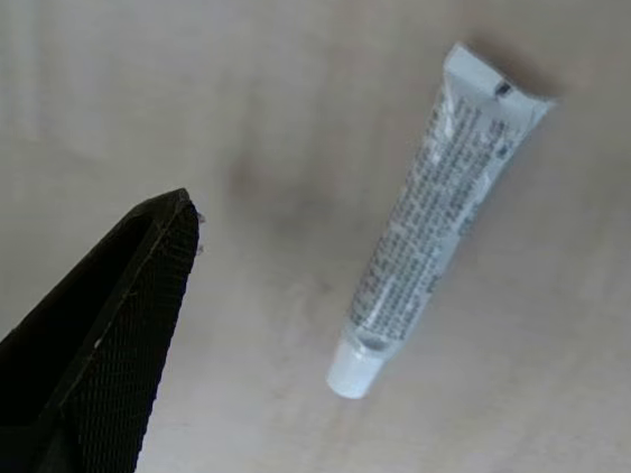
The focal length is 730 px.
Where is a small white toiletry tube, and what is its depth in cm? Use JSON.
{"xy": [429, 219], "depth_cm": 12.4}
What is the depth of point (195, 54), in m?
0.120
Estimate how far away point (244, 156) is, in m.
0.128
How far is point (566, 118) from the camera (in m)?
0.125
